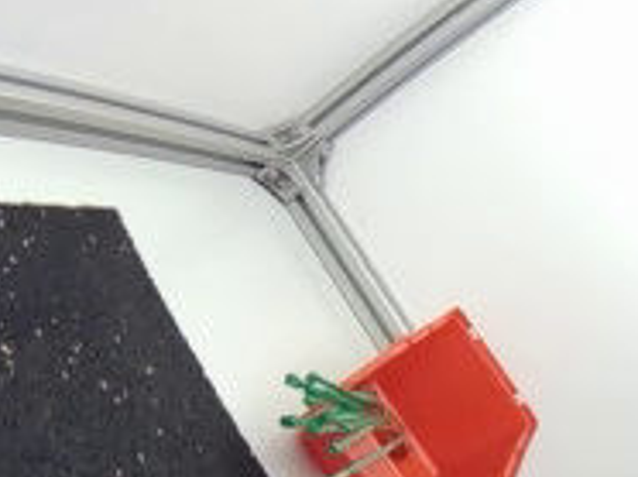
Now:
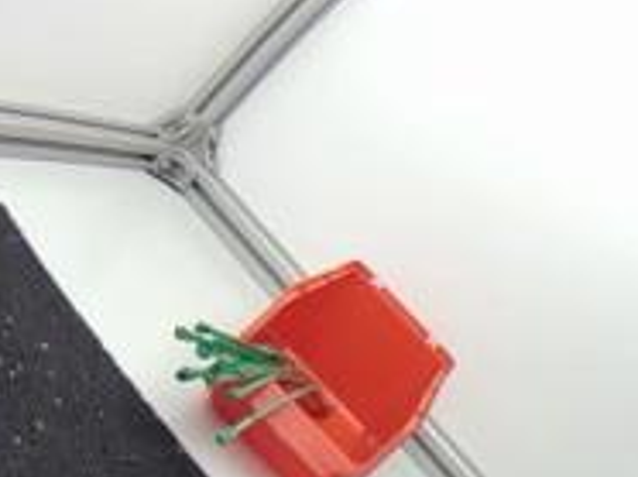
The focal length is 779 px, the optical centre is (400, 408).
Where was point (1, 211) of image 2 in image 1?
[114, 216]
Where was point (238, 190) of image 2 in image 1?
[343, 211]
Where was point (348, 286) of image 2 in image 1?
[447, 336]
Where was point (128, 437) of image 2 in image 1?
[224, 475]
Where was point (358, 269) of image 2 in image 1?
[457, 318]
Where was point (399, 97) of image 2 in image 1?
[517, 145]
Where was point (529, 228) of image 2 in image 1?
[627, 297]
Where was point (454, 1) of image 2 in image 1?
[585, 56]
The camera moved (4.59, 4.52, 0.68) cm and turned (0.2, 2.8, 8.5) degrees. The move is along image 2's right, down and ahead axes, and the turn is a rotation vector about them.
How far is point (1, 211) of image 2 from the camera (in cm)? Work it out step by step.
Match in image 1: (114, 216)
Lens distortion: too large to triangulate
Depth by eye ≈ 54.1 cm
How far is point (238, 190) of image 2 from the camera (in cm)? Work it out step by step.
Match in image 1: (343, 211)
Lens distortion: too large to triangulate
Depth by eye ≈ 90.5 cm
